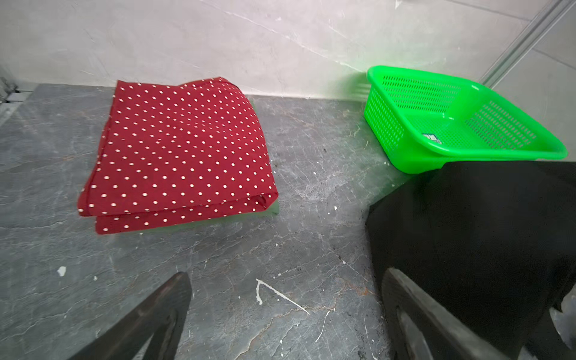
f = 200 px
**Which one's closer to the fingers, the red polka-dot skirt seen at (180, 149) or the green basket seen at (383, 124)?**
The red polka-dot skirt.

